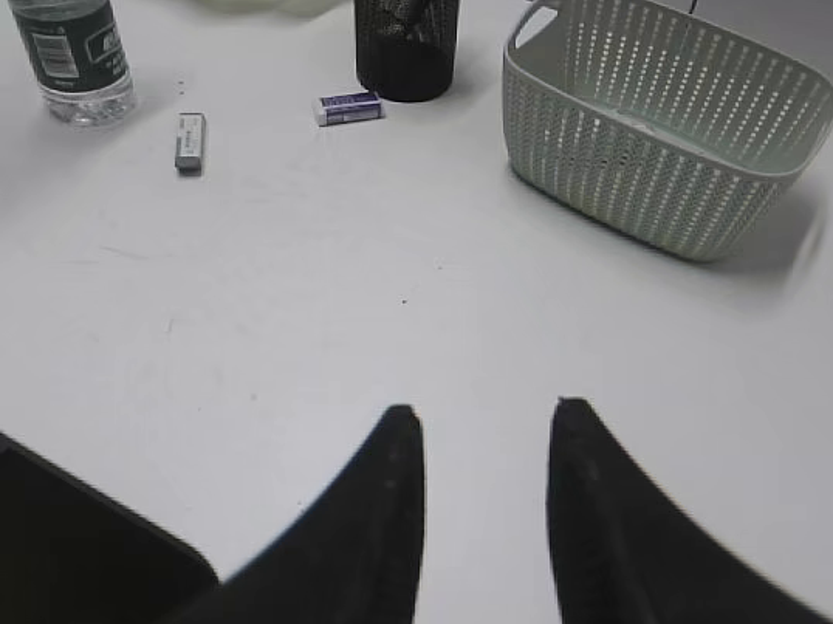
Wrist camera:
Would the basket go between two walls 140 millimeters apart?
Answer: Nope.
